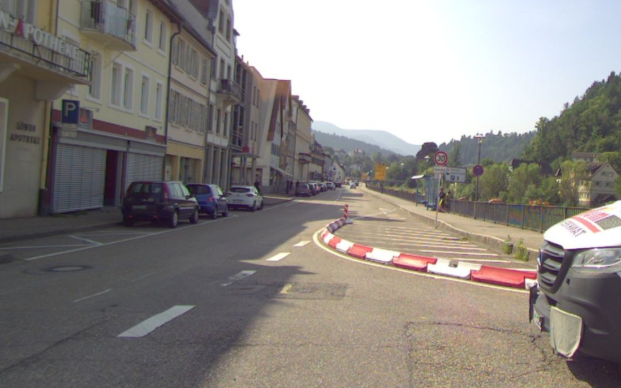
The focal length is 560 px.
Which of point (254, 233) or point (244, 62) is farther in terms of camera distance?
point (244, 62)

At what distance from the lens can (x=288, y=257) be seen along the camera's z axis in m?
11.3

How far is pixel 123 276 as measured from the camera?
8953 mm

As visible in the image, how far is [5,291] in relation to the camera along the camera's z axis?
7878 mm

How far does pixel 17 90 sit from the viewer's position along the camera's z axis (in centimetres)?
1764

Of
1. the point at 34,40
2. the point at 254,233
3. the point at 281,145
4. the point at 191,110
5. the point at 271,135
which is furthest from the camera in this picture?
the point at 281,145

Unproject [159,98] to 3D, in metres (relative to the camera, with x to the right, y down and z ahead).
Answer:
(-7.53, -4.70, 29.61)

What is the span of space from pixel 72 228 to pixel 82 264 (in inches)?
280

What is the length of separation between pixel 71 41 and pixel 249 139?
34504mm

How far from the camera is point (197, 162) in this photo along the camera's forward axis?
3740 cm

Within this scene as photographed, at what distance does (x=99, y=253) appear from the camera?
11.9 meters

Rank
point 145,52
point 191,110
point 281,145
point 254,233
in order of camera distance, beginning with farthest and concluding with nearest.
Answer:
point 281,145 → point 191,110 → point 145,52 → point 254,233

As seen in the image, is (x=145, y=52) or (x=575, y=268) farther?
(x=145, y=52)

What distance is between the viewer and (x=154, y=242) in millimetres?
14379

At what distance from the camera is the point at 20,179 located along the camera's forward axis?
59.3ft

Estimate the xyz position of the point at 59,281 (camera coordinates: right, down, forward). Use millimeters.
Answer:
(-3513, 1193, 8520)

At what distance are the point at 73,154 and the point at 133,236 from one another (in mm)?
7004

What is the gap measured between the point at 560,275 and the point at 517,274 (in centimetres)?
424

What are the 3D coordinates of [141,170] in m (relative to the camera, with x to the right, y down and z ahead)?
(-7.78, -1.08, 27.41)

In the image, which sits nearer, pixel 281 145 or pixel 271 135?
pixel 271 135

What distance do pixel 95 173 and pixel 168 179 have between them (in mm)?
9824

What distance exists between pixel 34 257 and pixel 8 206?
25.3 ft

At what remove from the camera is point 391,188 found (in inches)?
3093
